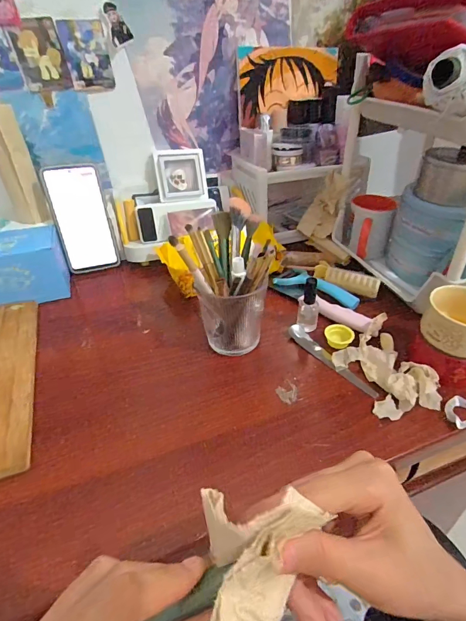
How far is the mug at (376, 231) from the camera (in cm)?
65.7
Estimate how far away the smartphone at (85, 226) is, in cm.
59.6
